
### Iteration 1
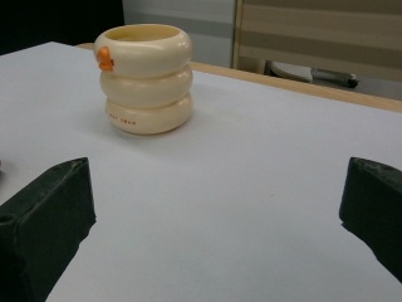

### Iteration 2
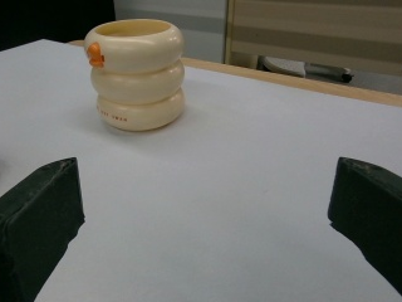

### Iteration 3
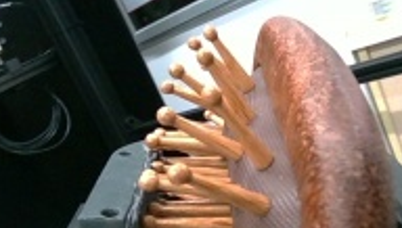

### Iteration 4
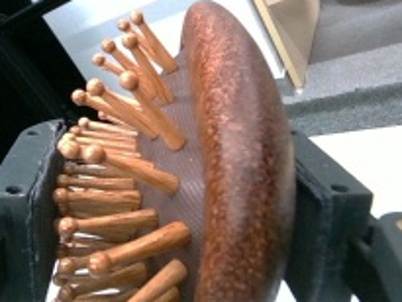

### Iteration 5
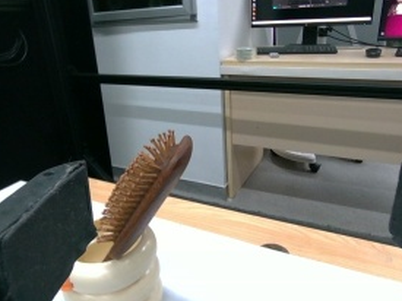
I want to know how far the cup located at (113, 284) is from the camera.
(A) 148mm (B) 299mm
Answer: B
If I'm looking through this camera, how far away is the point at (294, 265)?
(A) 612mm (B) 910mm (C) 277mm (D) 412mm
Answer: D
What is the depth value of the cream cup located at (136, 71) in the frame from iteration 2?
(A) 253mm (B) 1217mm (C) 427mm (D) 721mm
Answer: A
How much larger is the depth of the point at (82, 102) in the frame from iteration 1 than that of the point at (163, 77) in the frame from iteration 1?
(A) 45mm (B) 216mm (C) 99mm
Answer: C
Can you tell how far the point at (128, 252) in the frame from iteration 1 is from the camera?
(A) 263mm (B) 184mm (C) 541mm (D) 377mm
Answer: B
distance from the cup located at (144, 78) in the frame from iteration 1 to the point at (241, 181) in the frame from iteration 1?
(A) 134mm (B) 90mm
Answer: A
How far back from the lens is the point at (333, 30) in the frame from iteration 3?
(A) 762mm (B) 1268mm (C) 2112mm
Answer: B
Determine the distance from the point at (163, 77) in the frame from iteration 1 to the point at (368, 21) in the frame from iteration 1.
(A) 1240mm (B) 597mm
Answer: A
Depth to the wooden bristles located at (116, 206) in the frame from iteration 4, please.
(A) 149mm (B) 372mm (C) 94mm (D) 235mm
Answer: C
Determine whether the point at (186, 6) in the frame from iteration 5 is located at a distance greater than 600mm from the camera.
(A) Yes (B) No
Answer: A
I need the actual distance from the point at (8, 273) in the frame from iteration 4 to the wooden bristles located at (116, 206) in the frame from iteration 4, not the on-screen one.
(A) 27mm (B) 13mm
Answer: A
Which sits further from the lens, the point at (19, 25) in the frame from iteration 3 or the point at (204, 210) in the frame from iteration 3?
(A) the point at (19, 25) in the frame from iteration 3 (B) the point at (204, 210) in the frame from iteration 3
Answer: A
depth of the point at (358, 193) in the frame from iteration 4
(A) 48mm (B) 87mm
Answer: B
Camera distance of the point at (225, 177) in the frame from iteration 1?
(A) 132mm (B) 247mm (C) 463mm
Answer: B
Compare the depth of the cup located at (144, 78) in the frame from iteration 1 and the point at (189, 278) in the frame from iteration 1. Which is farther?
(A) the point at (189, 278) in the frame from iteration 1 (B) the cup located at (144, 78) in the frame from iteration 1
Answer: B
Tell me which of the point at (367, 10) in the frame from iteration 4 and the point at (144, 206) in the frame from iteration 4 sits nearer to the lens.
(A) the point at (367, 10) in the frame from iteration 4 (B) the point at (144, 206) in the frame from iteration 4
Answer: B
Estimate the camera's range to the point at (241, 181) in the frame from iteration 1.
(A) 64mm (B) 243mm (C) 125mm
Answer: B
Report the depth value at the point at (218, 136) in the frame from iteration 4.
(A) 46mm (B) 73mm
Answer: B
